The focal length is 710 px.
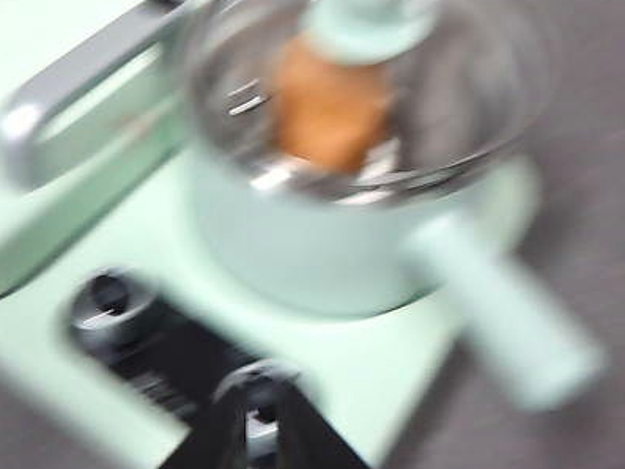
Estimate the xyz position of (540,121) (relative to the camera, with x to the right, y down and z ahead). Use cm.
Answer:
(16.5, -8.2, 53.1)

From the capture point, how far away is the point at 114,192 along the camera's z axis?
0.366 m

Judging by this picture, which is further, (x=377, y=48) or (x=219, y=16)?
(x=219, y=16)

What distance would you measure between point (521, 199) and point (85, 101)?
0.240 m

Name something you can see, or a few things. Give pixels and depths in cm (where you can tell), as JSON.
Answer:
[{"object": "potato", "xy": [329, 103], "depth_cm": 31.6}, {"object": "steamer", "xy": [326, 243], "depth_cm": 29.9}, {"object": "glass lid", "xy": [373, 13]}]

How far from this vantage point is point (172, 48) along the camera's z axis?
374 mm

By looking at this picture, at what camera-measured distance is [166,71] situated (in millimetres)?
382

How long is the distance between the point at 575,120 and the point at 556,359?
31.8cm

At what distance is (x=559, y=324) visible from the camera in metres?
0.271

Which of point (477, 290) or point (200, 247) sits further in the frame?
point (200, 247)

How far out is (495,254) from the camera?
0.293 meters

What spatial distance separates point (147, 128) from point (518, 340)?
214 mm

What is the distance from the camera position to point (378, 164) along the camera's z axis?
338mm

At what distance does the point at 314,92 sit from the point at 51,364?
169mm

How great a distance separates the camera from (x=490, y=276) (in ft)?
0.939

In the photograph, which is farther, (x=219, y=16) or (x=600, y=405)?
(x=600, y=405)

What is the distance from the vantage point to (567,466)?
1.199ft

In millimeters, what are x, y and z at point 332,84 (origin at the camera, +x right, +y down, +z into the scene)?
(9, -67, 317)
